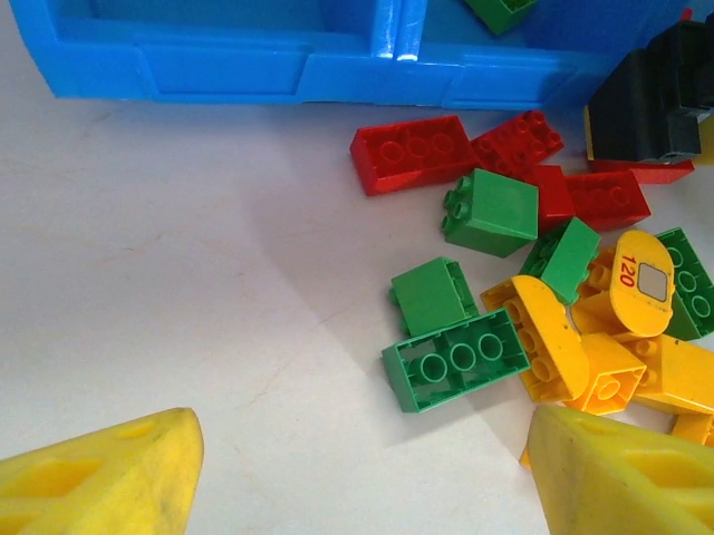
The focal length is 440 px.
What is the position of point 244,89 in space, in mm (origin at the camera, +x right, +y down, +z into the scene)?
(-55, -86, 212)

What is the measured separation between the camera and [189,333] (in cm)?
19.9

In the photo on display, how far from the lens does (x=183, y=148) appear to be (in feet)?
0.748

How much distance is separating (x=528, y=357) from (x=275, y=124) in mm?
187

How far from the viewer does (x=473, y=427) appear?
0.716ft

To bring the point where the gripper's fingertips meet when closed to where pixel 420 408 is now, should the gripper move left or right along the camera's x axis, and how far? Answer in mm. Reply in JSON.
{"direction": "right", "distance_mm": 26}

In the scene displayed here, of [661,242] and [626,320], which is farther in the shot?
[661,242]

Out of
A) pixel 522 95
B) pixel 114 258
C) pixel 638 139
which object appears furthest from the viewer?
pixel 522 95

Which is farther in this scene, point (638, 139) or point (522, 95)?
point (522, 95)

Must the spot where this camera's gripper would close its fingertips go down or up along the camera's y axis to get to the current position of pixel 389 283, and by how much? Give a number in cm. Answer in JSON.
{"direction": "up", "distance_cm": 2.6}

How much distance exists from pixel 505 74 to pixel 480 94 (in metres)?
0.017

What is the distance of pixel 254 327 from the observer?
0.207 metres

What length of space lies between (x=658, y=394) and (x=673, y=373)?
0.54 inches

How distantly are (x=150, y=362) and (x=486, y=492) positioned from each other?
168 mm

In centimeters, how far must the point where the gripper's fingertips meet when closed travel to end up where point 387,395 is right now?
12.3

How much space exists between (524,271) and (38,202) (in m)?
0.251

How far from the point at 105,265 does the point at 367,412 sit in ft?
0.456

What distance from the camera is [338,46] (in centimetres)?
20.2

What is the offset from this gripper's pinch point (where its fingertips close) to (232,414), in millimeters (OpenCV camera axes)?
(-57, 30, 99)

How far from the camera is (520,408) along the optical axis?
22.8cm

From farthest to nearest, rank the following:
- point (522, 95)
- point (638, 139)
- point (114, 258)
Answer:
point (522, 95)
point (638, 139)
point (114, 258)

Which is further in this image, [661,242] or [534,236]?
[661,242]

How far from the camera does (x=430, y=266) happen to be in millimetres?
212

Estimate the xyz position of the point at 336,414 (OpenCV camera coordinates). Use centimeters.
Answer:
(-1.0, 6.8, 20.4)

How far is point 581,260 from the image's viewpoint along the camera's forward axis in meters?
0.230

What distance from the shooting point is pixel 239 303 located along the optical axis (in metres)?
0.209

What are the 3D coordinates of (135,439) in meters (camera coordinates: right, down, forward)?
(-0.039, 0.030, 0.076)
